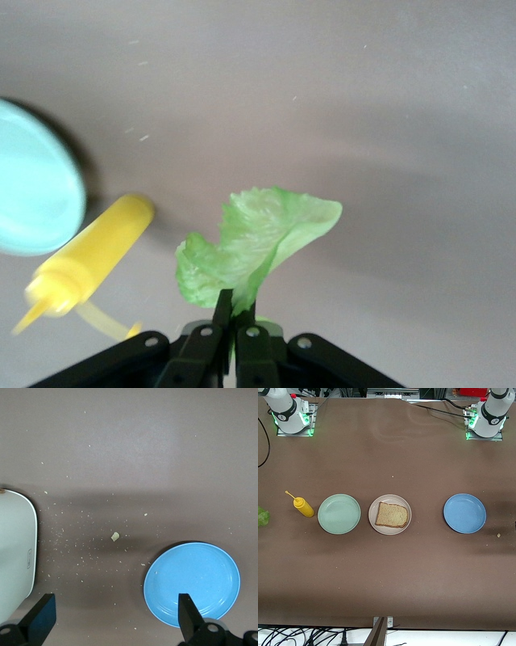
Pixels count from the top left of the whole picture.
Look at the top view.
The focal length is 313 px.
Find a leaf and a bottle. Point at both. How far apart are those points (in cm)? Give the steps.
Leaf: pixel (253, 242), depth ≈ 14.1 cm
Bottle: pixel (84, 258), depth ≈ 26.7 cm
Gap in the image plane ≈ 15.2 cm
Depth gap = 26.7 − 14.1 = 12.6 cm
Straight-line distance = √(gap in the image plane² + depth gap²) = √(15.2² + 12.6²) = 19.7 cm
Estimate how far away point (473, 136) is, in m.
0.316
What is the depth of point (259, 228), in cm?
14.0
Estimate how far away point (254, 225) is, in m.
0.140
